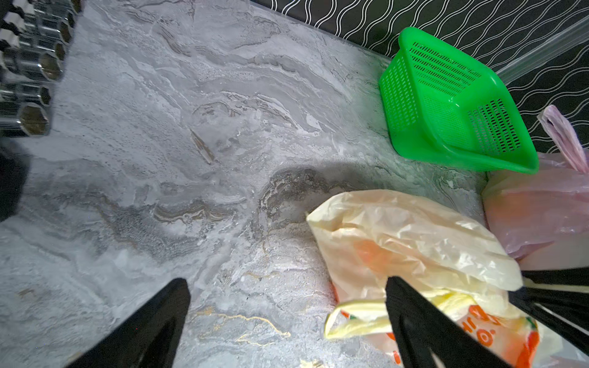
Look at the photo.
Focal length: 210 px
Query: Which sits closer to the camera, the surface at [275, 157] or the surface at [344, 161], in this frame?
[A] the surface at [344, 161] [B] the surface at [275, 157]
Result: B
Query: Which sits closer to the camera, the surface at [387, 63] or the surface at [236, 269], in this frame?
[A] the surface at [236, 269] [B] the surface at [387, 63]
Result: A
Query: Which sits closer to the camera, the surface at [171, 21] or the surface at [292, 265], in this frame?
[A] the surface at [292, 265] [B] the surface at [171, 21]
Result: A
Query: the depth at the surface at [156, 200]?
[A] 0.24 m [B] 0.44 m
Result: A
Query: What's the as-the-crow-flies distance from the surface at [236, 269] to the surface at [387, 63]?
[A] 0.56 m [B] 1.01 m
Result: A
